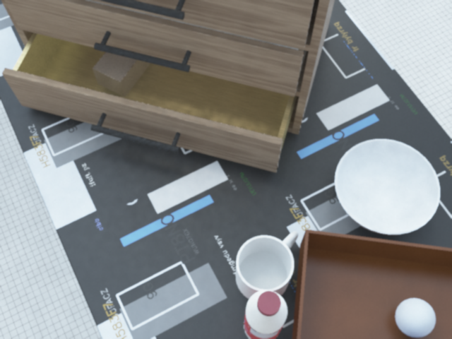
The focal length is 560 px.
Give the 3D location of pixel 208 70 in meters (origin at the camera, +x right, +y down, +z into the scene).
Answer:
(-0.028, -0.157, 0.884)

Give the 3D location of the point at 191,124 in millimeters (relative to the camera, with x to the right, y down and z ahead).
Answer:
(-56, -72, 887)

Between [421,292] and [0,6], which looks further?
[0,6]

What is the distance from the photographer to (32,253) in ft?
5.162

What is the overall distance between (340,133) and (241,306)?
0.359m

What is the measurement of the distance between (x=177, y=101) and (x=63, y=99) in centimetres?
20.0

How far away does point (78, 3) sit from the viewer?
831 mm

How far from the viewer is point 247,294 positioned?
2.791ft

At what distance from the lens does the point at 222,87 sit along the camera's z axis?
40.35 inches

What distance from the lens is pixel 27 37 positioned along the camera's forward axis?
98.3 cm

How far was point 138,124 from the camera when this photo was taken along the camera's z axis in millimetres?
941

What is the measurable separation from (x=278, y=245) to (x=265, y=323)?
0.151 m

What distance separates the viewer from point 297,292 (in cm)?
84.7

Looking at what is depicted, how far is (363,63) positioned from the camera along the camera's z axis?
3.499ft

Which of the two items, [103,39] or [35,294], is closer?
[103,39]

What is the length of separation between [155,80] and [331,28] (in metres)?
0.366

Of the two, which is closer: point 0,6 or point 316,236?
point 316,236

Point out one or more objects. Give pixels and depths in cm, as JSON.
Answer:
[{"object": "bowl", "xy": [387, 186], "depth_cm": 95.0}, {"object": "bottle", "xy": [265, 315], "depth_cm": 70.8}]
